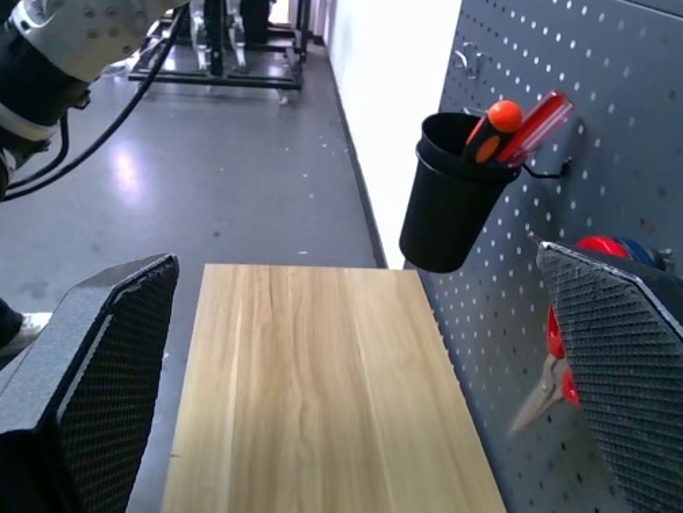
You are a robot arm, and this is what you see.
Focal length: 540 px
Tell me how far into the scene the point at [637, 23] sits, measured from the camera. [metres] Answer: 0.321 m
Is it the point at [40, 368] or the point at [600, 165] that's farther from the camera? Answer: the point at [600, 165]
Compare the depth of the point at [231, 287] and the point at [676, 56]. Which is farther? Answer: the point at [231, 287]
Could you check which is nearer to the camera, the point at [426, 237] or the point at [104, 474]? Answer: the point at [104, 474]
Could you tell me how far apart the point at [426, 237] and the point at [637, 23] really are? [metres] Answer: 0.212 m
